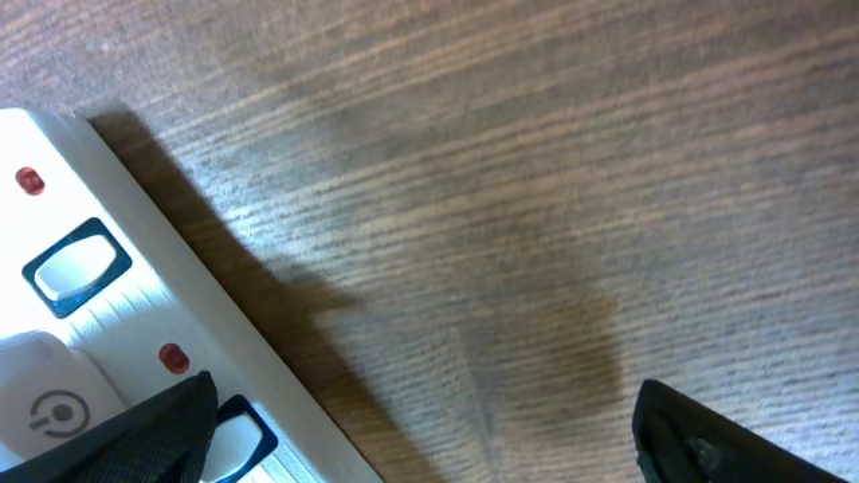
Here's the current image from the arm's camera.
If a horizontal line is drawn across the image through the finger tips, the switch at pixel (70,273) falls above it.
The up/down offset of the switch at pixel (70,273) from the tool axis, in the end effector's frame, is 2.1 centimetres up.
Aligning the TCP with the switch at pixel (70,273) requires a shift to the left.
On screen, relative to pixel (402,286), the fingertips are lower.
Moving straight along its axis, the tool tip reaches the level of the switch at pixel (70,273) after 1.8 centimetres.
